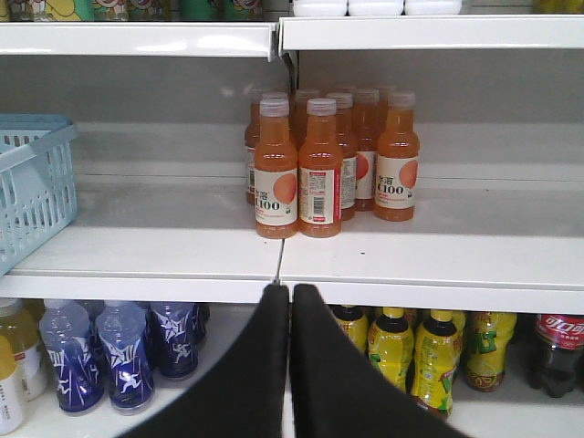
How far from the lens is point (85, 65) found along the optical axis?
0.828 m

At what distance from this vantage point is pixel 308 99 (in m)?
0.662

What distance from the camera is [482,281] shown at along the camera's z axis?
0.552 metres

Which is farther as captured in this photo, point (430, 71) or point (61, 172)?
point (430, 71)

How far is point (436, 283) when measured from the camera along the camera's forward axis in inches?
21.76

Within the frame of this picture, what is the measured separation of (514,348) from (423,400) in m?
0.288

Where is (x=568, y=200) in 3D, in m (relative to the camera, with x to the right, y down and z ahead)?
(0.489, -0.008, 0.793)

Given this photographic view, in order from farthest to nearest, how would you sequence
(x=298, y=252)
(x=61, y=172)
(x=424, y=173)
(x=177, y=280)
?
(x=424, y=173) > (x=61, y=172) > (x=298, y=252) > (x=177, y=280)

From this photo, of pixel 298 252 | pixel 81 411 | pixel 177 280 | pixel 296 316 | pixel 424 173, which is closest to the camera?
pixel 296 316

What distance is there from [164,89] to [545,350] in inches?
31.31

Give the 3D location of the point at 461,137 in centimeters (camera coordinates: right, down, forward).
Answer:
(31.5, -12.4, 83.0)

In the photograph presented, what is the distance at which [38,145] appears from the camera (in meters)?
0.594

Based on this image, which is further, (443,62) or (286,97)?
(443,62)

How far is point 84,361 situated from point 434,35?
68.4 centimetres

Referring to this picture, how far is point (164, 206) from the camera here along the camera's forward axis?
30.85 inches

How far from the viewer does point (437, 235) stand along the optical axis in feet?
2.201

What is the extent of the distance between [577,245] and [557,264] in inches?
3.11

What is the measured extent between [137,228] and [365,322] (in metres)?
0.382

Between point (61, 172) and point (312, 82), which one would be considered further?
point (312, 82)

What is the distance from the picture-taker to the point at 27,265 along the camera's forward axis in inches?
23.42

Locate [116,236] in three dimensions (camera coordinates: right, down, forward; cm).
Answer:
(-25.7, 4.8, 67.6)

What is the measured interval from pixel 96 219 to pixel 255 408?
73.8 centimetres

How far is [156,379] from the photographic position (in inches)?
31.57
